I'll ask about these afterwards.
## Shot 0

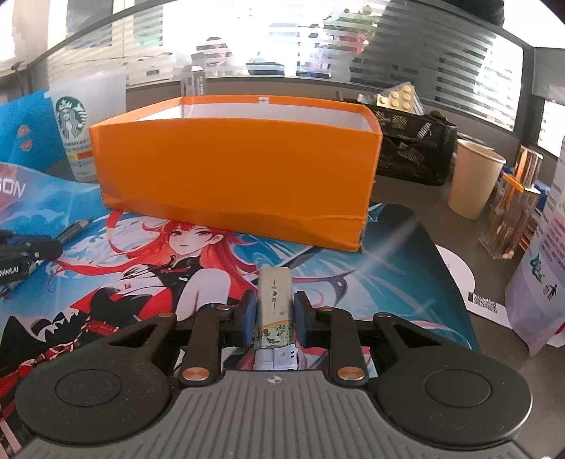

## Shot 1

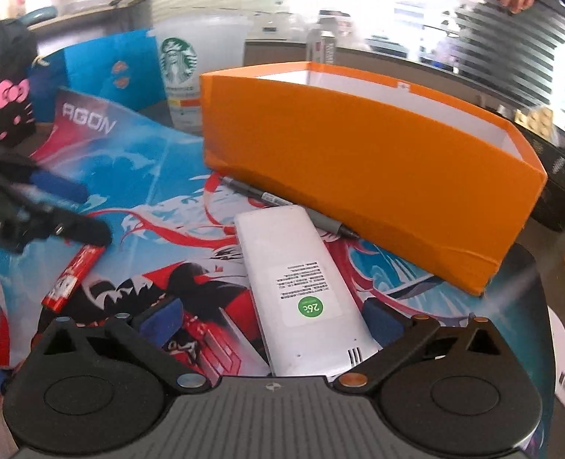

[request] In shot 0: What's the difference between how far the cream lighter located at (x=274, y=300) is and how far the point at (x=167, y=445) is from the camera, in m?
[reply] 0.093 m
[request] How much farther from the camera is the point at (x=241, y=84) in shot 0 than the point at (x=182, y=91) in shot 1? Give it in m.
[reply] 0.108 m
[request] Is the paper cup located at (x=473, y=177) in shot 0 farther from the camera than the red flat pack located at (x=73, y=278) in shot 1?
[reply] Yes
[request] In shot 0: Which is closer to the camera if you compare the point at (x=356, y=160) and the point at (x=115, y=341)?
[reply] The point at (x=115, y=341)
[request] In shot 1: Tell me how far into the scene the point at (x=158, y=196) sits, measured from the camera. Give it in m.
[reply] 0.244 m
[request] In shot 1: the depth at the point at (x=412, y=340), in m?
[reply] 0.071 m
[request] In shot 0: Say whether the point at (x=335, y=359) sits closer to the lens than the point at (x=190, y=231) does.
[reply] Yes
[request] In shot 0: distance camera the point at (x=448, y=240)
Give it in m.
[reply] 0.241 m
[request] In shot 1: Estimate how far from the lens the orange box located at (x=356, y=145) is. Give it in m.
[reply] 0.168 m
